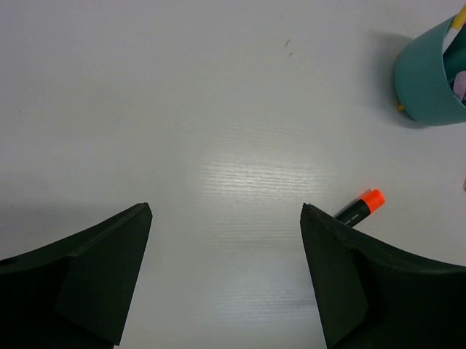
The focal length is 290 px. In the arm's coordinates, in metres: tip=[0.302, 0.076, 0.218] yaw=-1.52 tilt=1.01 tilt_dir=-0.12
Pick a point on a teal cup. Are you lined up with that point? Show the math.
Teal cup: at (427, 98)
Where the gripper would land, going straight down: (183, 209)
Offset right in the picture ≈ 0.331 m
Offset up in the picture ≈ 0.153 m
Picture right, in the arm's axes = (cos(yaw), sin(yaw)) = (cos(-1.52), sin(-1.52)) = (0.051, -0.999)
Picture up, in the arm's axes = (-sin(yaw), cos(yaw)) = (0.999, 0.051)
Move = offset right * picture right + offset up * picture up = 0.331 * (0.051, -0.999) + 0.153 * (0.999, 0.051) = (0.170, -0.323) m
Target = tip + move = (0.302, 0.076) + (0.170, -0.323) = (0.472, -0.247) m
Distance to move = sqrt(0.170^2 + (-0.323)^2) = 0.365 m
Lined up (within 0.02 m)? 0.365 >= 0.02, so no
